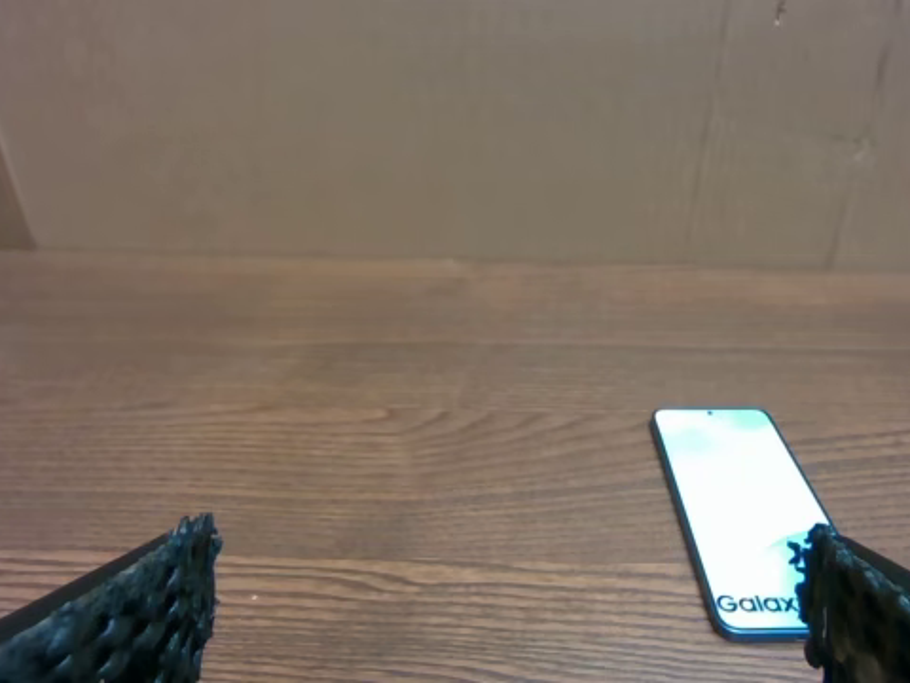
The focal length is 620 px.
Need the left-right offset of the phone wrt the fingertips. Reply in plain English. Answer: My estimate is 12.3 cm to the right.
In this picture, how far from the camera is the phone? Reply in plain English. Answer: It's about 32.5 cm away.
